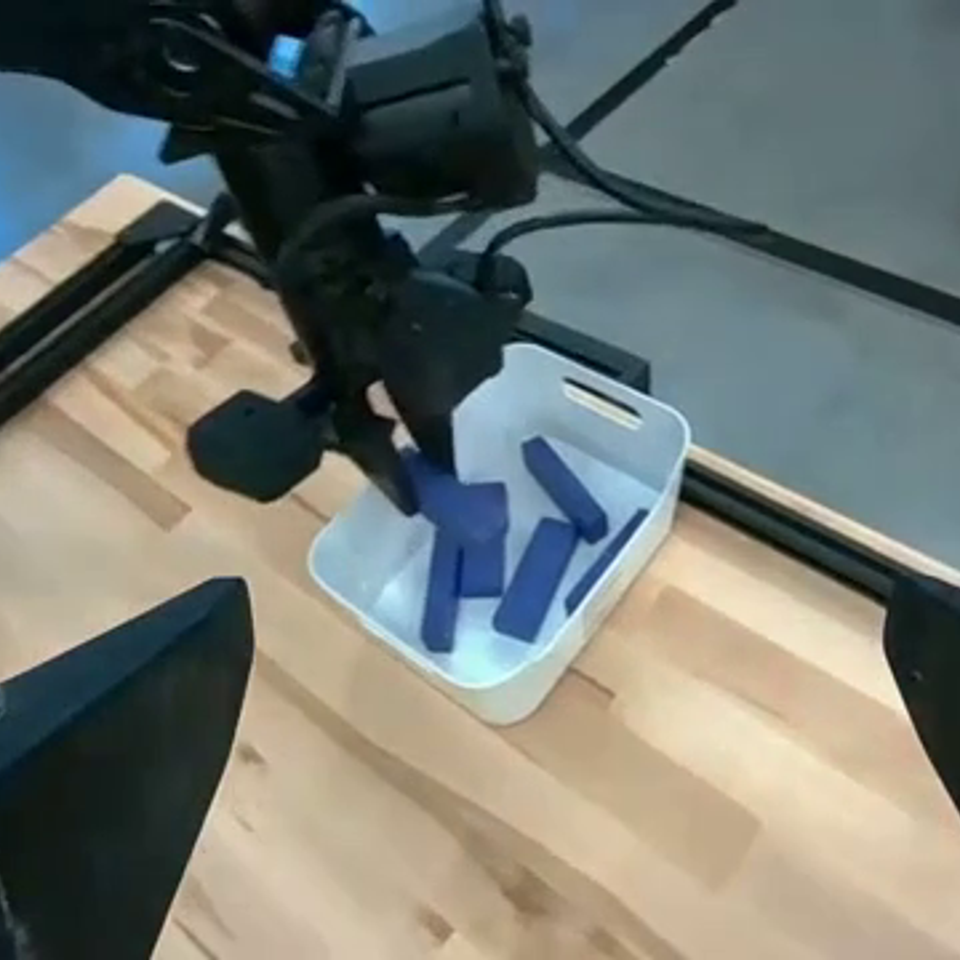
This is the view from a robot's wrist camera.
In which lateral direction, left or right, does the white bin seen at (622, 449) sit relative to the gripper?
right

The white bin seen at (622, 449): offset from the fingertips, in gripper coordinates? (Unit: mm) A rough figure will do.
59 right, 117 down and 408 forward

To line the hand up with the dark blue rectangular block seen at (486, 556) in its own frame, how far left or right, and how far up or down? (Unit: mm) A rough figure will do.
24 left and 173 down

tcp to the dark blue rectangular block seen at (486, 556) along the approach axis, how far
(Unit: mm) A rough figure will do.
375

